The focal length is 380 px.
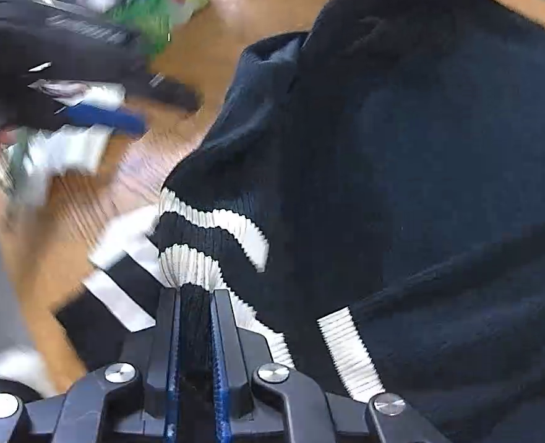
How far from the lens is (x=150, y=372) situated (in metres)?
0.073

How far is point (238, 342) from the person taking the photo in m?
0.090

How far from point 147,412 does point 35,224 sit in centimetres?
25.3

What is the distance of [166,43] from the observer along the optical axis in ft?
1.275

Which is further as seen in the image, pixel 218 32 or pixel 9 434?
pixel 218 32

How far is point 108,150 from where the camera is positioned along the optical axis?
29.3cm

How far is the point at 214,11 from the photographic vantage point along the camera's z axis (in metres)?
0.426

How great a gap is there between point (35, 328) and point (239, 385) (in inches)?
7.67

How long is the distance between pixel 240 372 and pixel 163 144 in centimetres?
23.8

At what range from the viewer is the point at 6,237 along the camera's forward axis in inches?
10.09

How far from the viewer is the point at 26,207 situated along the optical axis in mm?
272

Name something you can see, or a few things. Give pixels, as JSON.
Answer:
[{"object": "striped sleeve cuff", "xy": [204, 244]}]

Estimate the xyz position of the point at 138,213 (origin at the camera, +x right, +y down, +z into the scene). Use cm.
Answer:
(-9.0, -0.5, 24.5)

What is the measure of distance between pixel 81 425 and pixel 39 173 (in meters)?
0.305

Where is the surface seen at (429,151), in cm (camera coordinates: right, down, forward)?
(9.6, -3.9, 21.3)

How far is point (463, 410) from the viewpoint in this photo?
0.129 metres

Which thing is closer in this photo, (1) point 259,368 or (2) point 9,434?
(2) point 9,434

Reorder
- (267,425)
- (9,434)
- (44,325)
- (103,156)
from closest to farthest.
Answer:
(9,434) < (267,425) < (44,325) < (103,156)
